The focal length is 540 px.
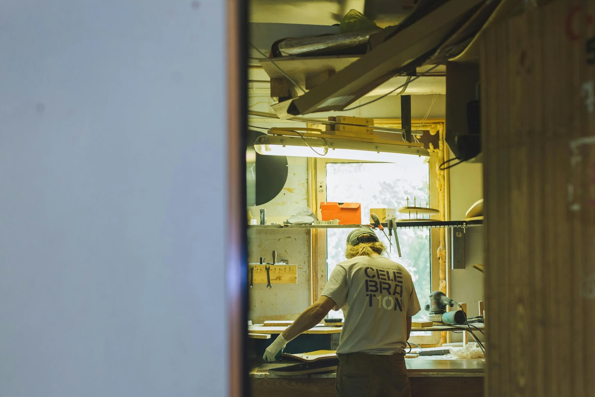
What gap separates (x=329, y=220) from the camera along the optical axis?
5072 mm

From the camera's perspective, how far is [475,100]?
204 centimetres

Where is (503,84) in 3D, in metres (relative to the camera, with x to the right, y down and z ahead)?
(0.57, -0.31, 1.47)

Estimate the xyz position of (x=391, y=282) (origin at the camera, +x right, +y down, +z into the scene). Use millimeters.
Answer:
(563, 505, 3155)

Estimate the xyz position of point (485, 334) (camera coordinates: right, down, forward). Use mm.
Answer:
(563, 407, 1537)

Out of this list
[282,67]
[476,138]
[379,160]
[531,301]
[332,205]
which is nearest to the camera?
[531,301]

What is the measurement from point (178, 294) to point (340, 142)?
110 inches

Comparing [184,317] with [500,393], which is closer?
[184,317]

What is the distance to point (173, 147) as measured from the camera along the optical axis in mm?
1155

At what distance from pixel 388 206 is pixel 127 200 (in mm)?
4463

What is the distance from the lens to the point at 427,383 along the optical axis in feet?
10.4

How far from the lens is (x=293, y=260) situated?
5.44 m

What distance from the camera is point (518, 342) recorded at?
1382mm

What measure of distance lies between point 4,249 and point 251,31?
3.10 metres

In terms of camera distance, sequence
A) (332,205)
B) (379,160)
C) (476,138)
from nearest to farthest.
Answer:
(476,138) < (379,160) < (332,205)

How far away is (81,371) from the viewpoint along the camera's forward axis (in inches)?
45.4

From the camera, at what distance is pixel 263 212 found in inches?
204

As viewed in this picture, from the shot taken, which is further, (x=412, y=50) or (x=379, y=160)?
(x=379, y=160)

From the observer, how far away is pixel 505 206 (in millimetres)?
1451

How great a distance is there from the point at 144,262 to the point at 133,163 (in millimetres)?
207

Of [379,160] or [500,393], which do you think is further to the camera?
[379,160]

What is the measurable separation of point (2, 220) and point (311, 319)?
2.27 m

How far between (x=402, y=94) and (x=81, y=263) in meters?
2.59
